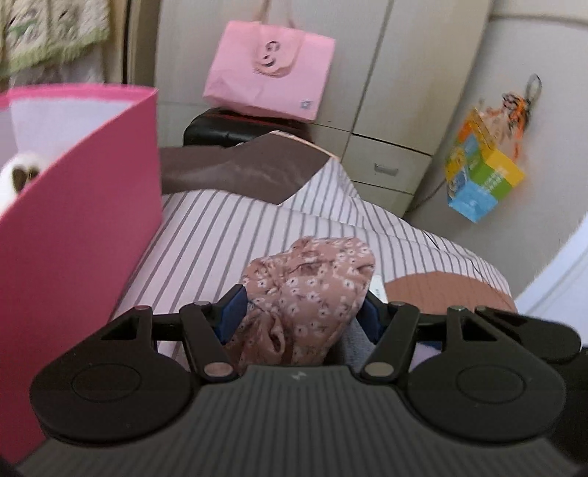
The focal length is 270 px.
* **the colourful hanging bag at x=481, y=176 range from camera:** 51 cm.
* **the striped bedsheet at x=228, y=227 range from camera:** 22 cm.
* **the spot at x=226, y=93 range from camera:** 65 cm.
* **the pink box at x=81, y=220 range from camera:** 10 cm.
* **the black case at x=228, y=124 range from camera:** 69 cm.
* **the spot at x=224, y=181 range from camera:** 31 cm.
* **depth reading for the pink floral cloth at x=312, y=286:** 13 cm.
